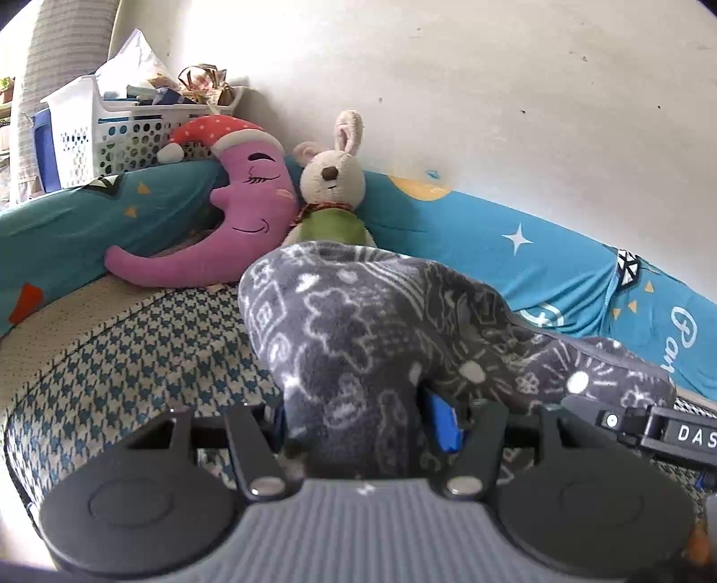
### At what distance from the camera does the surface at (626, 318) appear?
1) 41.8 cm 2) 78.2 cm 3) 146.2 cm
1) 41.8 cm

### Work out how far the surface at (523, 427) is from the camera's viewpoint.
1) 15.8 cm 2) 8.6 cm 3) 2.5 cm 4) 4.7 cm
2) 8.6 cm

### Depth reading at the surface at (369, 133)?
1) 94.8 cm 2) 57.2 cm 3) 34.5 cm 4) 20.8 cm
2) 57.2 cm

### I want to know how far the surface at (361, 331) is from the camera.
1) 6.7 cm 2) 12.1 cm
2) 12.1 cm

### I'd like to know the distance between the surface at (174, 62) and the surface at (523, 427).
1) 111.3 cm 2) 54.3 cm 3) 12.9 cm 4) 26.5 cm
1) 111.3 cm

